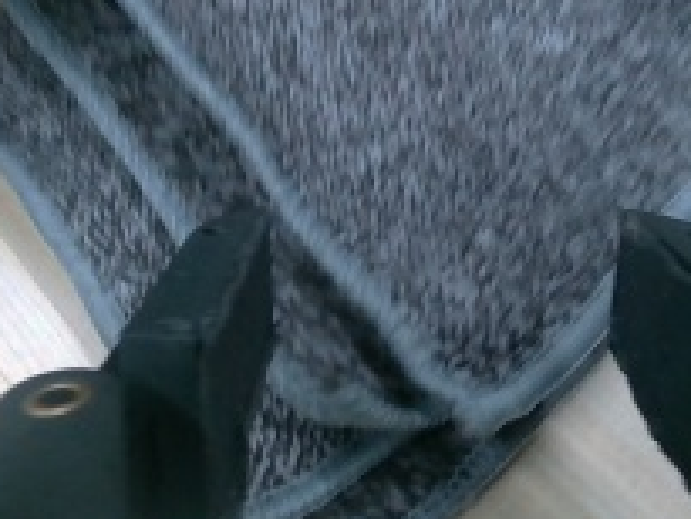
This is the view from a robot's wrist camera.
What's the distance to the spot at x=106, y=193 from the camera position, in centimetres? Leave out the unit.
14.3

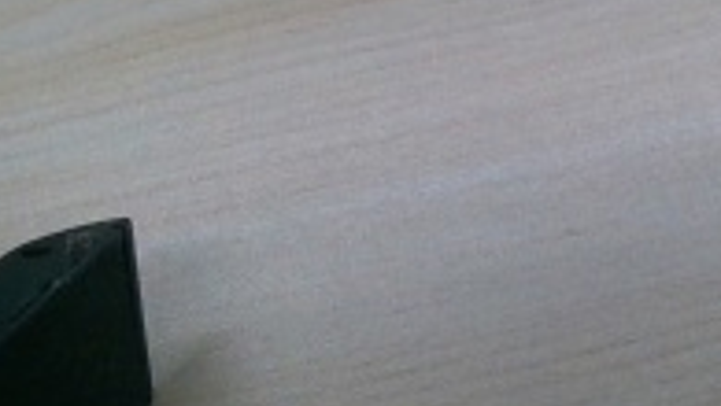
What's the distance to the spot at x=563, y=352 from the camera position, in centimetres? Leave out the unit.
9.9

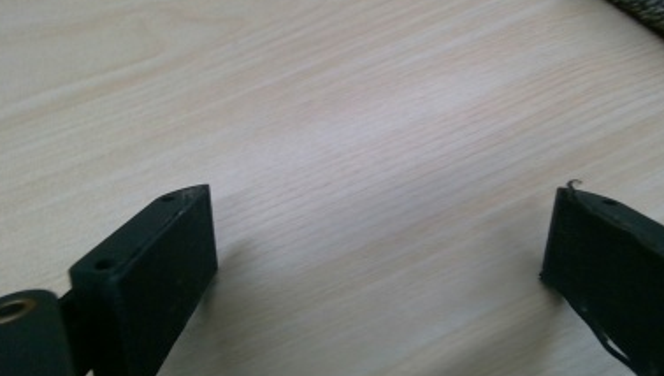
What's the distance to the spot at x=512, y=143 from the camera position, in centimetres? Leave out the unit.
11.6

